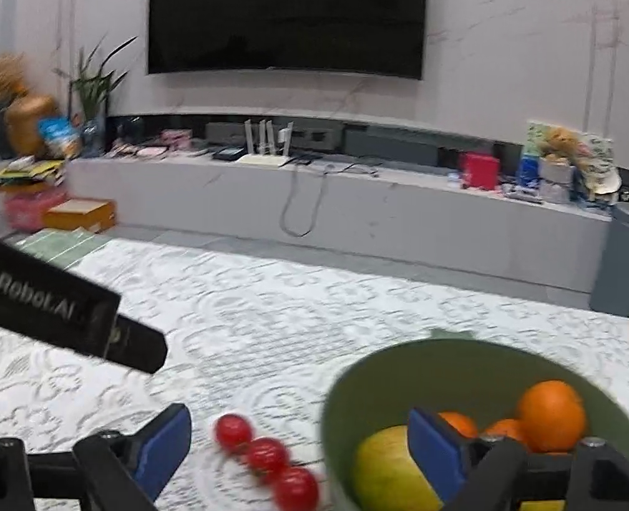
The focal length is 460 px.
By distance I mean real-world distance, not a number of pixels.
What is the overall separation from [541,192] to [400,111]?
66.2 cm

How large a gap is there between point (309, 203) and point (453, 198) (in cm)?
55.0

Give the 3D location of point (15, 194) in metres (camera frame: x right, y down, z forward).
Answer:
(-1.473, -0.336, 1.977)

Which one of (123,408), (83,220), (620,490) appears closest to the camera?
(620,490)

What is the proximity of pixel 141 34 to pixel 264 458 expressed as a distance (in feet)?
7.405

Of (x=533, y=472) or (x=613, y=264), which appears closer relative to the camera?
(x=533, y=472)

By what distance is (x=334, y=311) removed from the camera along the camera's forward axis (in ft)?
1.698

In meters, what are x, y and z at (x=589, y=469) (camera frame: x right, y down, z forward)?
(0.053, 0.039, 0.071)

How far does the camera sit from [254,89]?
198.2 centimetres

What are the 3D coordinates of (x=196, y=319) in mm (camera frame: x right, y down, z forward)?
(-125, 67, 484)

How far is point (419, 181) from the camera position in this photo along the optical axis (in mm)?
1747

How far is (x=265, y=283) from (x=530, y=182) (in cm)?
157.7

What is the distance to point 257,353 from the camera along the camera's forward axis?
1.414 ft

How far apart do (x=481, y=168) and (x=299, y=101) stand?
2.659 feet

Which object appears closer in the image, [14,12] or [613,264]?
[613,264]

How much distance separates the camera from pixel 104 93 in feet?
6.912

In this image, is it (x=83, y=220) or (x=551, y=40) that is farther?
(x=83, y=220)

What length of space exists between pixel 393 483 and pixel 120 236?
1.959 metres

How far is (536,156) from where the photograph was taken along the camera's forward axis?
1.754 metres

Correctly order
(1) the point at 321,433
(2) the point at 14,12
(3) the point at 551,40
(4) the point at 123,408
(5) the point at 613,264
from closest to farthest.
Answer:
(1) the point at 321,433, (4) the point at 123,408, (5) the point at 613,264, (3) the point at 551,40, (2) the point at 14,12

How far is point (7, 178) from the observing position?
193.3 cm

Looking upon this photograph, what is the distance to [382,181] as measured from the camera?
68.25 inches

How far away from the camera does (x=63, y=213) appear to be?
1.921m
